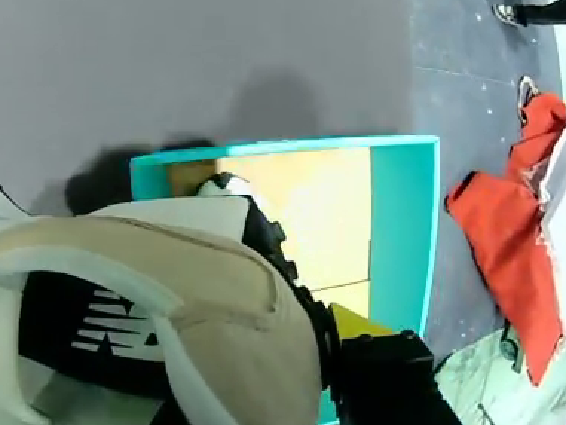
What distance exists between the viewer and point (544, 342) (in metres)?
1.483

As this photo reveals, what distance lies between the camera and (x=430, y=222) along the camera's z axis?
0.318 meters

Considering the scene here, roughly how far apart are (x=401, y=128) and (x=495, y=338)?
2.168 m

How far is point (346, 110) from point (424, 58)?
1153mm

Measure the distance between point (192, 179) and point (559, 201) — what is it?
70.62 inches

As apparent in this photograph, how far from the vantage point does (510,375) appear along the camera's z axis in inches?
79.58

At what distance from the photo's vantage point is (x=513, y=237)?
1.375 meters

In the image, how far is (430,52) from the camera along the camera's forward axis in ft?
4.050

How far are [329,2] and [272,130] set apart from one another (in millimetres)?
204

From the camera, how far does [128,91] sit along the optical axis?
34.3 cm

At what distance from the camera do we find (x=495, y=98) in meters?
1.366

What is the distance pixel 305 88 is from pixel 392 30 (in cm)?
17.4

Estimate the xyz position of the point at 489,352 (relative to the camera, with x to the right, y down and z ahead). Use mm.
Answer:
(1496, 1077, 1797)

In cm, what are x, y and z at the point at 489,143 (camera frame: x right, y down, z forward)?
(111.3, -36.1, 141.2)

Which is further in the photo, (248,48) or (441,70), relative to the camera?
(441,70)

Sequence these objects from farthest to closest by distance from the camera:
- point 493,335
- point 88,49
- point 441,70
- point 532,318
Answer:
point 493,335, point 532,318, point 441,70, point 88,49

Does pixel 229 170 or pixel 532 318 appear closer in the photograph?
pixel 229 170

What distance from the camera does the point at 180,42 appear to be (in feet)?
1.125

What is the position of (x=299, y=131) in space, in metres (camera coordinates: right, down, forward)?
(0.021, -0.106, 0.402)

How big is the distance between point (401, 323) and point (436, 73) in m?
1.319

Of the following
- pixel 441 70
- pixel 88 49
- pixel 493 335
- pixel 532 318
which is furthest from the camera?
pixel 493 335

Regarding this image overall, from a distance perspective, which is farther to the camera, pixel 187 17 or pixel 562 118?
pixel 562 118

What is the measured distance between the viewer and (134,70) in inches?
13.33
